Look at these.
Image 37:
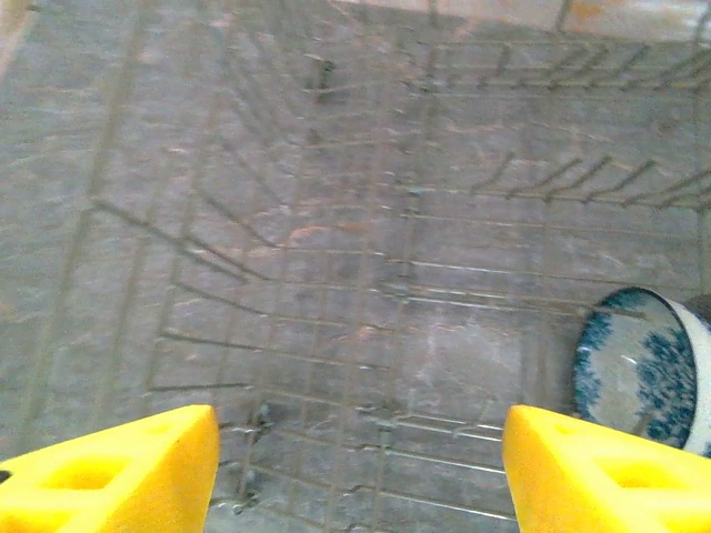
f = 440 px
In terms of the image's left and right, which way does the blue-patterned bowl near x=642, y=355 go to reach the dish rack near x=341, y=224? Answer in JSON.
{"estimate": "left"}
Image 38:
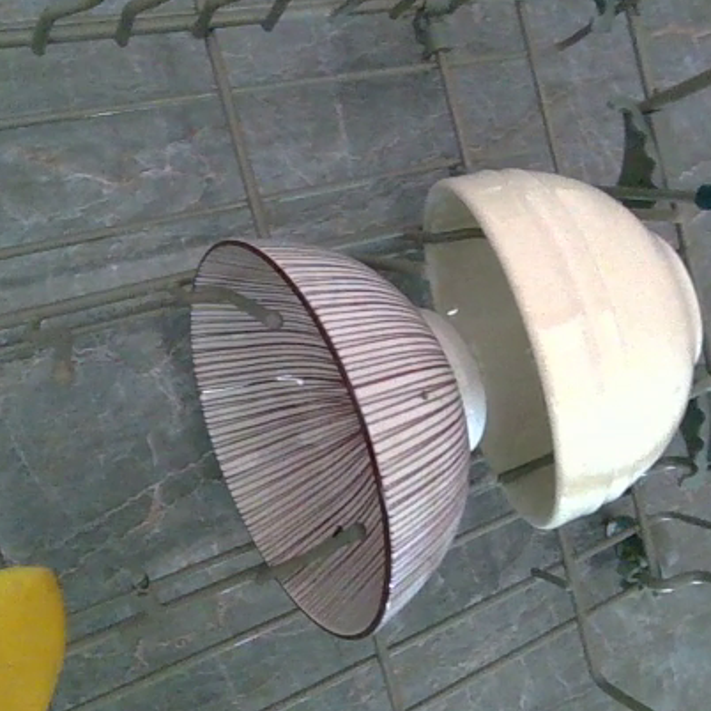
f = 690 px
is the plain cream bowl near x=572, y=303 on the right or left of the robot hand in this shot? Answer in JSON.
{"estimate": "right"}
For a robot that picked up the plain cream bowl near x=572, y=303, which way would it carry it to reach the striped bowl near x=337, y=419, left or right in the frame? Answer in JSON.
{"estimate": "left"}
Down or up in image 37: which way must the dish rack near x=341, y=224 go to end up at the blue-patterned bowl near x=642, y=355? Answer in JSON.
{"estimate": "down"}
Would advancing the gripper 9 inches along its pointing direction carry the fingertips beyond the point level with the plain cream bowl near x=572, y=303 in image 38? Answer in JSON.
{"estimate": true}
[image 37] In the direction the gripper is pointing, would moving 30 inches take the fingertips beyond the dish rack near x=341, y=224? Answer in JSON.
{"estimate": true}
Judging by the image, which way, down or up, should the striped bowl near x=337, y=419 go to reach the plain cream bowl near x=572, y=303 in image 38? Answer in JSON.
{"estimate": "up"}
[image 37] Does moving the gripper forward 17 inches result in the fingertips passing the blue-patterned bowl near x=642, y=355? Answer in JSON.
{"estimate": true}
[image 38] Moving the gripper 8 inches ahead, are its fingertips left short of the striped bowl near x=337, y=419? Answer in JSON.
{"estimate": false}
